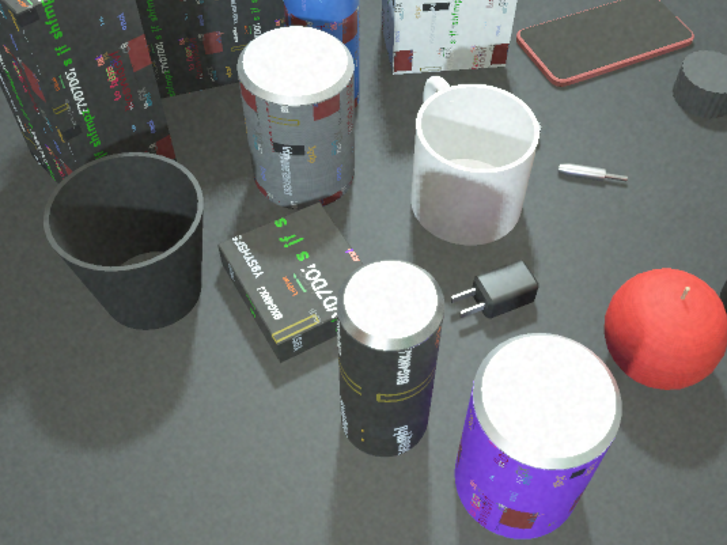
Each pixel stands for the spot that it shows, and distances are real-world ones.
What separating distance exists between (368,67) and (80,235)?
28.4cm

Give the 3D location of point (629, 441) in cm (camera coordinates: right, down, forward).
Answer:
(16.4, 10.4, 51.3)

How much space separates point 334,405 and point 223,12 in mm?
306

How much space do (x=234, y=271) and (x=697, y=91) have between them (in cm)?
39.3

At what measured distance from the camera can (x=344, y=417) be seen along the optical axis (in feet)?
1.623

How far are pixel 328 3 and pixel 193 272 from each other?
202 millimetres

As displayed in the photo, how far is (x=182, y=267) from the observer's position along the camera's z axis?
1.685 feet

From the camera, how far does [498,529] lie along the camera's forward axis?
1.542 ft

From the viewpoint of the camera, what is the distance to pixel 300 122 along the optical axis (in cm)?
54.1

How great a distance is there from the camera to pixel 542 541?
0.478 m

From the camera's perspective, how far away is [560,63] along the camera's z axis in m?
0.699

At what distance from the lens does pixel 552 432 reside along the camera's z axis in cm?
39.8

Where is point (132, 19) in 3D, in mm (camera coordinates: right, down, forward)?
(-134, -148, 508)

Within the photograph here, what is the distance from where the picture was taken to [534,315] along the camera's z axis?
565 millimetres

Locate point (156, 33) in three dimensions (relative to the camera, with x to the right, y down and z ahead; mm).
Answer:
(-149, -174, 631)

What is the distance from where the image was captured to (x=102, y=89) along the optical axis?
52.6 centimetres
